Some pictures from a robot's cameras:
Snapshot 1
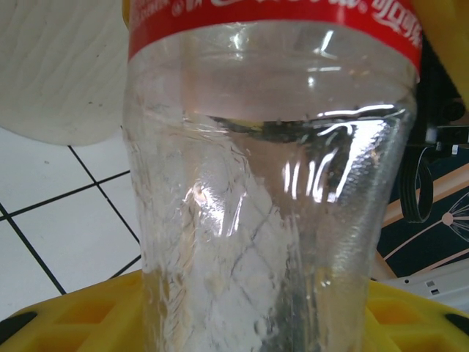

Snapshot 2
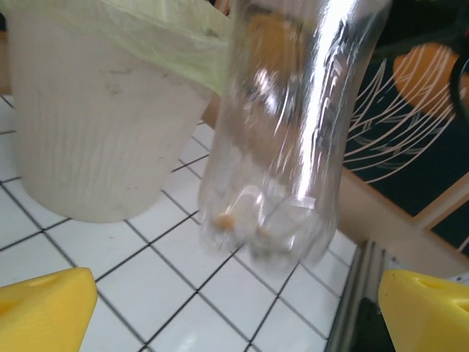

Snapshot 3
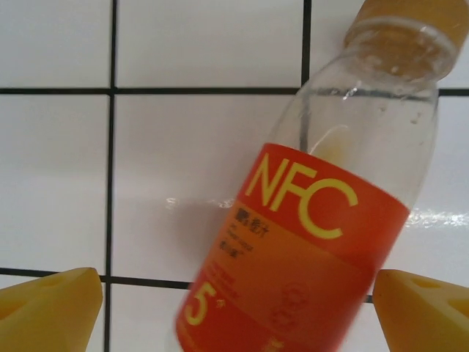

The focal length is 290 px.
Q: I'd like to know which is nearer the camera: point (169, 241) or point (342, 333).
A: Point (342, 333)
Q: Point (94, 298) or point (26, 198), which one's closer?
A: Point (94, 298)
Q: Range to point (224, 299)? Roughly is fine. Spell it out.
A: Nine centimetres
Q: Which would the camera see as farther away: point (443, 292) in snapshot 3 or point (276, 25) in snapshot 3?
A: Point (276, 25) in snapshot 3
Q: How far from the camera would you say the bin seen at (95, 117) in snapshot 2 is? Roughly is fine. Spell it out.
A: Twenty-nine centimetres
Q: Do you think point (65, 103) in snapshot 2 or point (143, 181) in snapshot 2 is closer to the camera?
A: Point (65, 103) in snapshot 2
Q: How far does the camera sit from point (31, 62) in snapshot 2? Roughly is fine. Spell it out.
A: Twenty-seven centimetres
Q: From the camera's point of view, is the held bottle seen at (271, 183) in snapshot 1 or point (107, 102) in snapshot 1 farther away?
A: Point (107, 102) in snapshot 1
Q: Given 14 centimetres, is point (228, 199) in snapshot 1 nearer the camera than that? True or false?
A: True
